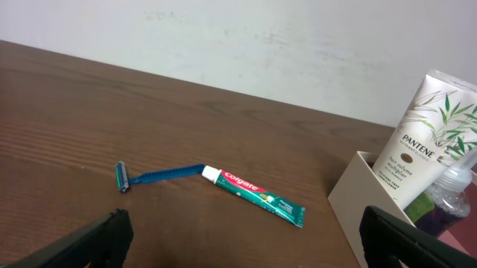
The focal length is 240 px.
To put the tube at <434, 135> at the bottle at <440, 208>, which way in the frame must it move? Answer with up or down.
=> down
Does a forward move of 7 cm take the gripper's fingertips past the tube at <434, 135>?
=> No.
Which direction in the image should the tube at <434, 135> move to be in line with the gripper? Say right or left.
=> left
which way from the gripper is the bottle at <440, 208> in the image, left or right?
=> right
